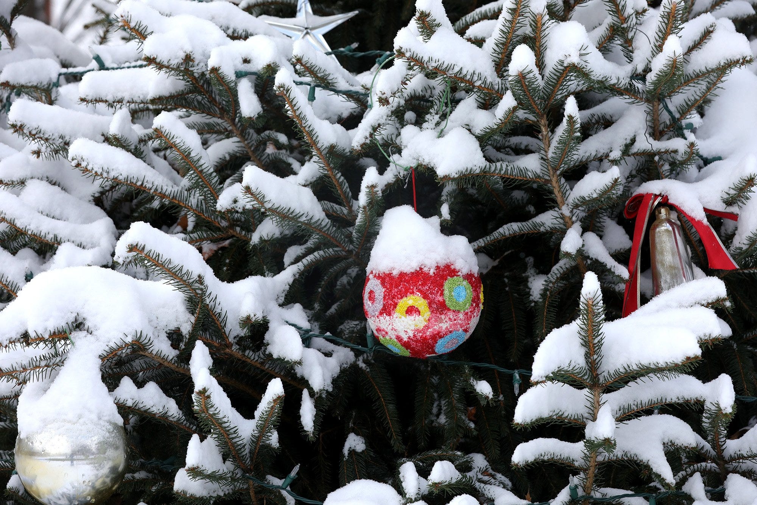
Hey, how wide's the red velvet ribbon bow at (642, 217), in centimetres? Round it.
8
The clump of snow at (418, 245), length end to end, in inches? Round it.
3
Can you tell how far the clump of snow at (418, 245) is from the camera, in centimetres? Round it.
58
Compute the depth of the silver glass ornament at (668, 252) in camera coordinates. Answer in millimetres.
614
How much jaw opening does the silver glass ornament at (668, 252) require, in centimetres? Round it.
3
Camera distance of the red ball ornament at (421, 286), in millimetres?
567
